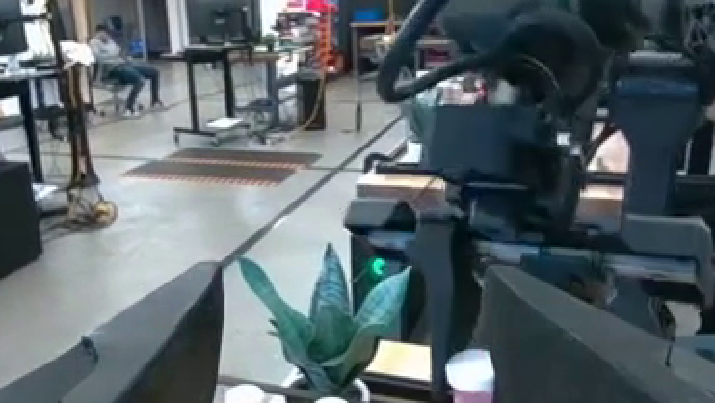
the point at (43, 168) observed depth (feet) = 15.3
depth difference (the point at (307, 81) farther than the point at (232, 176)) (feet) = 3.6
sensor-to-point at (369, 309) distance (feet) = 2.1
estimated depth of the point at (151, 151) (feet) = 18.6
farthest of the point at (631, 10) and the point at (201, 134) = point at (201, 134)
the point at (151, 151)–the point at (201, 134) distance (feet) = 1.9
